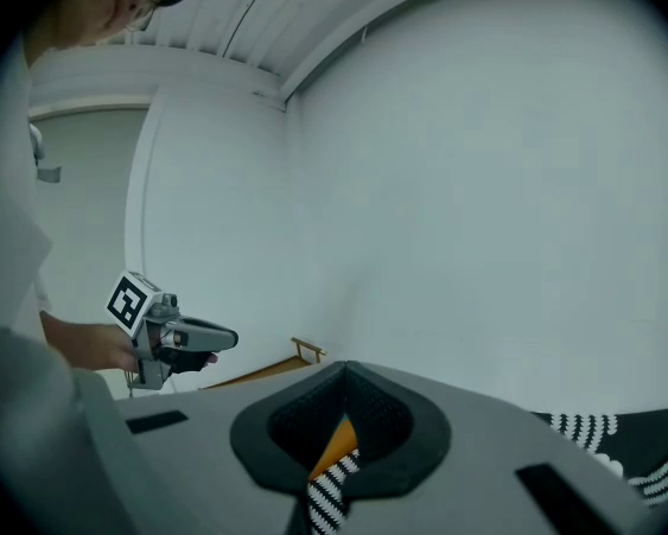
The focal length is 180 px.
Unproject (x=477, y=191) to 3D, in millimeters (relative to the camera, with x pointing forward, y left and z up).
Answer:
(501, -504, 280)

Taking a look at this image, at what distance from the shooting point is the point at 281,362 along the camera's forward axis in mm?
1123

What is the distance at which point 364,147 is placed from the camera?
82.9cm

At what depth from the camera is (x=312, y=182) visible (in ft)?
3.701

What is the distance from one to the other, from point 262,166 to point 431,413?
1464 millimetres

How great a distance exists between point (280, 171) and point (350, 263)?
2.968 ft

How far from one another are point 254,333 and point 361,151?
1.239 m

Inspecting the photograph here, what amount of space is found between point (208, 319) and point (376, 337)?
37.32 inches

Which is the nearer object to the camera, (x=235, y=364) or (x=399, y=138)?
(x=399, y=138)

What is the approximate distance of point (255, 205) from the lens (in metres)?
1.131

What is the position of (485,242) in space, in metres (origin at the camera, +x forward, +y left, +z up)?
(0.498, -0.524, 0.094)

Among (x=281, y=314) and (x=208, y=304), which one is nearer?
(x=208, y=304)

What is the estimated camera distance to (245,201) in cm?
108.9

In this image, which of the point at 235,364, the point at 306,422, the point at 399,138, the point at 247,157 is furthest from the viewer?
the point at 247,157

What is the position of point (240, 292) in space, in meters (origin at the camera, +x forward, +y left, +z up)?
(1.043, 0.578, -0.148)

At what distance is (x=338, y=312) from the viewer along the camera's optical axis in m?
1.049

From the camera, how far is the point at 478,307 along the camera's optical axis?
20.62 inches

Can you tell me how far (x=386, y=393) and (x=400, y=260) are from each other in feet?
2.444

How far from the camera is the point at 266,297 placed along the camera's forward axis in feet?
3.754

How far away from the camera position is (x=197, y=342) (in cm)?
20.1

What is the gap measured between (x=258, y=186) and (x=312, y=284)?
0.766 metres

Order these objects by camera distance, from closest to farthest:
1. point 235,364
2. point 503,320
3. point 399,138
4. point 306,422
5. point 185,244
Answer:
point 306,422 → point 503,320 → point 399,138 → point 185,244 → point 235,364
